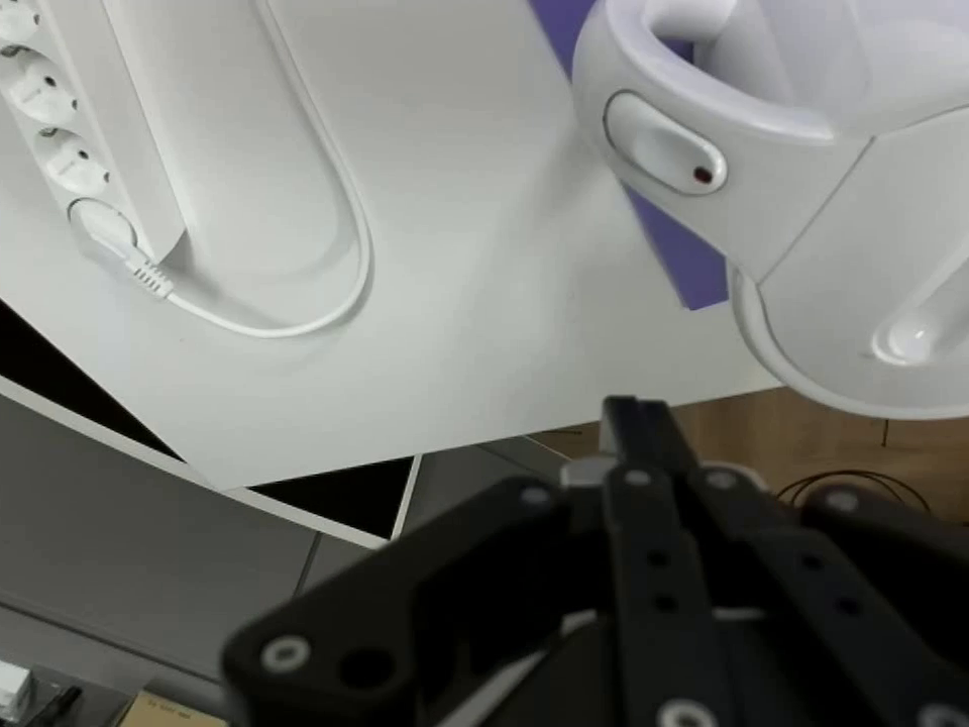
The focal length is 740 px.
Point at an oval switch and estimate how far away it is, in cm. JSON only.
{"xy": [658, 140], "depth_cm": 20.3}
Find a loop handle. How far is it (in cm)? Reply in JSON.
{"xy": [599, 77], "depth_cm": 21.3}
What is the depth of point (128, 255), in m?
0.422
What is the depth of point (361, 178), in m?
0.422
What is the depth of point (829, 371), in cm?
23.1
